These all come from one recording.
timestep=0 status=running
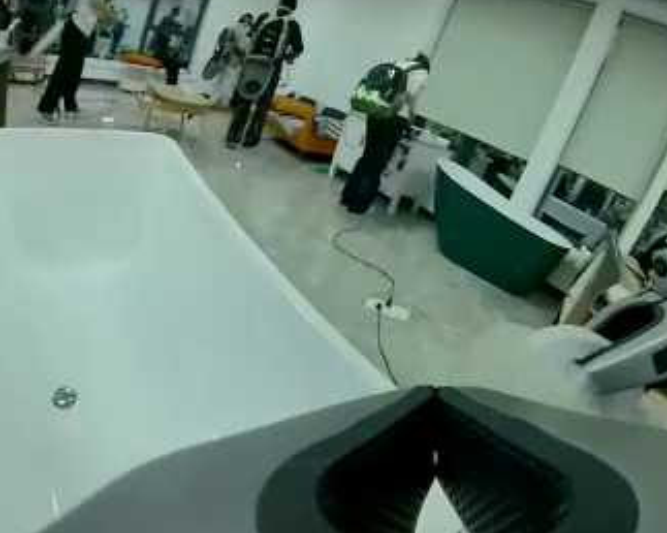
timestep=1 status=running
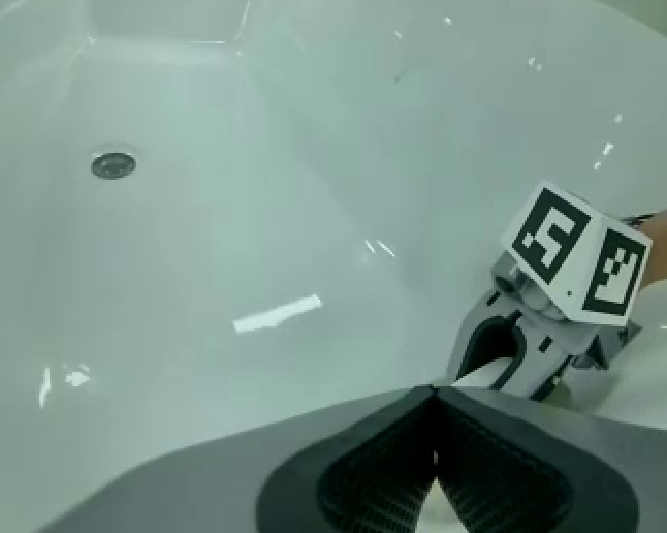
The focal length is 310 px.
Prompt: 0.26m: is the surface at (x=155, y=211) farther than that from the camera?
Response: yes

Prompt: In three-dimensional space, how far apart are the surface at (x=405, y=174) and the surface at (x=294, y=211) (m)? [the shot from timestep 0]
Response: 1.12

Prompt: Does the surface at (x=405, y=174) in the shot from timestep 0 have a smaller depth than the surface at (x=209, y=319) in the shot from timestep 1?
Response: no

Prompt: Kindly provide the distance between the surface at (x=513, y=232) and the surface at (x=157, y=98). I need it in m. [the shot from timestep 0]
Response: 3.19

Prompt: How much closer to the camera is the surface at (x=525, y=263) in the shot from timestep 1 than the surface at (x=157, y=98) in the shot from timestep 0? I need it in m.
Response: 2.40

